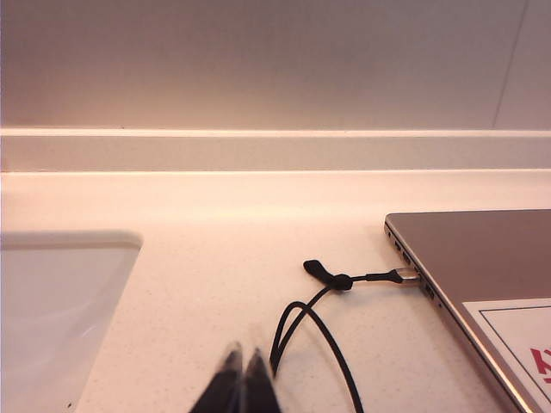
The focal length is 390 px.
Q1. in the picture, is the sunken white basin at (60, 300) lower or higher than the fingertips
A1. Higher.

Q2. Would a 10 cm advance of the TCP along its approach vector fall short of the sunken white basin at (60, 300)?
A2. Yes.

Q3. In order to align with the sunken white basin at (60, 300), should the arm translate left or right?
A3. left

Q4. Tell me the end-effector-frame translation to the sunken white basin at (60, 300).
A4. 15.5 cm to the left, then 12.0 cm down, then 15.2 cm forward.

